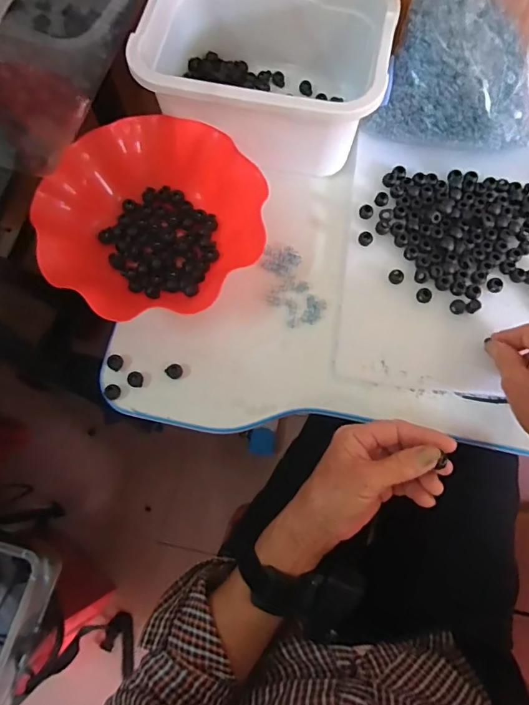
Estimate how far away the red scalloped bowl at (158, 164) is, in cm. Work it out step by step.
Edge pixels: (29, 219), (262, 219)
Actual size ≈ 24.6 cm
Size in pixels = 262 − 29 = 233 px
Focal length ≈ 450 px
Distance from the camera = focal length × actual size ÷ size in pixels = 450 × 24.6 ÷ 233 = 47.5 cm
